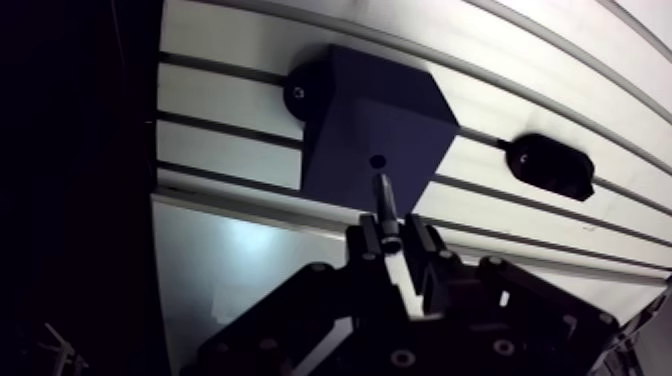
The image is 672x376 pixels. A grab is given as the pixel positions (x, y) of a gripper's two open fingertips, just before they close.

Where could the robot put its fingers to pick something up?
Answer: [[535, 190], [577, 132]]

